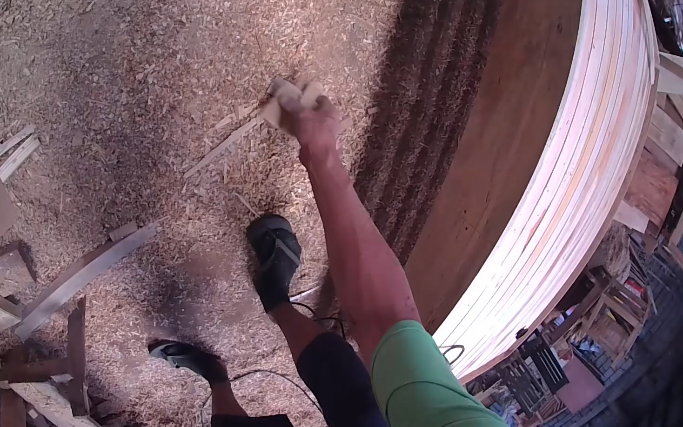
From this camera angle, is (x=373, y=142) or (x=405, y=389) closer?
(x=405, y=389)

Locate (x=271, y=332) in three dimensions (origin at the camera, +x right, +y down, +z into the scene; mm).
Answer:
(-241, 414, 909)

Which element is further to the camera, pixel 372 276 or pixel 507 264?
pixel 507 264

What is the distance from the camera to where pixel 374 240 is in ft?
1.170

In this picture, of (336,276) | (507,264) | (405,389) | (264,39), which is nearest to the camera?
(405,389)

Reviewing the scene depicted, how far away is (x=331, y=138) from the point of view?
0.407m

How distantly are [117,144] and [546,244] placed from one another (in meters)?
0.973

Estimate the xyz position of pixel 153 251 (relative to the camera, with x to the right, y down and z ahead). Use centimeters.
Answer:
(-40.6, 7.8, 51.7)

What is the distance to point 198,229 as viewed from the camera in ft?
1.869

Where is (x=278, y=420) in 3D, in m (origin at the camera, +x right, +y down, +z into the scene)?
(-0.153, 0.530, 0.577)

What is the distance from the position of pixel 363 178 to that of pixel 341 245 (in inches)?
14.33

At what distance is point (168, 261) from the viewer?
561 millimetres

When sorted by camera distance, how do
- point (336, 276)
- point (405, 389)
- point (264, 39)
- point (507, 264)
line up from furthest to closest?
point (507, 264) → point (264, 39) → point (336, 276) → point (405, 389)

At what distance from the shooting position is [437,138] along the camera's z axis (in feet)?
2.456

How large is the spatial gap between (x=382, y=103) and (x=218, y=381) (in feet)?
2.995

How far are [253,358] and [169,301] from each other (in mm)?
460

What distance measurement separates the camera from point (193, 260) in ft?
1.979

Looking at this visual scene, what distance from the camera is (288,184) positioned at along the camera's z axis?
0.628 m

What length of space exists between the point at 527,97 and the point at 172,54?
52.6cm

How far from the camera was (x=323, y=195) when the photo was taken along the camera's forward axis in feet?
1.305

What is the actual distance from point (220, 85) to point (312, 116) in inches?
6.93

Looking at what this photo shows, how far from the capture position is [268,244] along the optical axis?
2.169 feet
